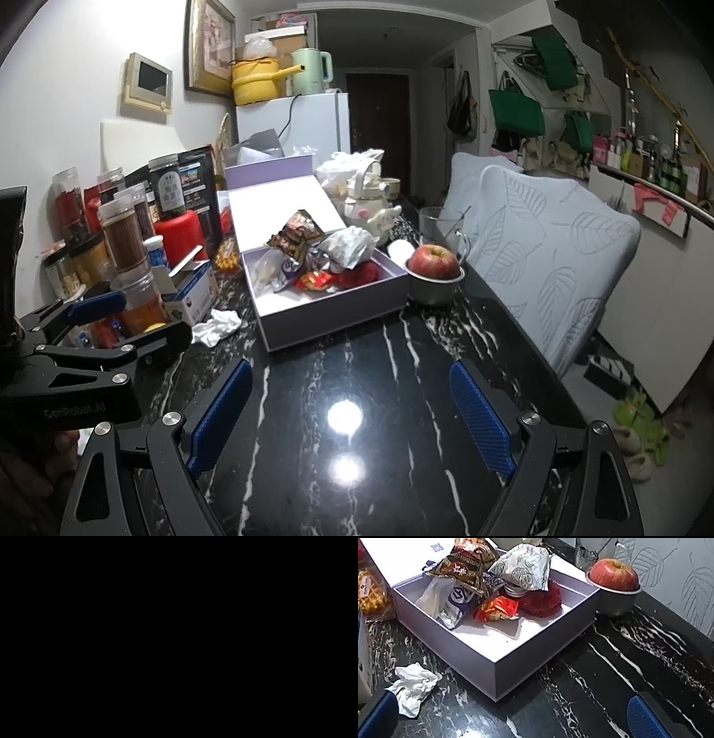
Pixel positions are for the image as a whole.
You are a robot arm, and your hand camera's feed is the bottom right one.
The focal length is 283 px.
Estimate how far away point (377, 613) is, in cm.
41.8
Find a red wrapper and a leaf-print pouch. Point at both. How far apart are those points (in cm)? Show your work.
Red wrapper: at (495, 608), depth ≈ 39.5 cm
Leaf-print pouch: at (523, 571), depth ≈ 40.8 cm
Offset in the image plane ≈ 6.7 cm
Depth offset = 40.8 - 39.5 = 1.3 cm
Distance = sqrt(offset in the image plane^2 + depth offset^2) = sqrt(6.7^2 + 1.3^2) = 6.8 cm
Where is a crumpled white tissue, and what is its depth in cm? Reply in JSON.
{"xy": [415, 687], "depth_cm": 28.9}
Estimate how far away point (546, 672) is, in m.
0.341
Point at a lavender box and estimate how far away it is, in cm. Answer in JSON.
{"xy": [512, 662], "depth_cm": 29.4}
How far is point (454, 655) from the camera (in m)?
0.328
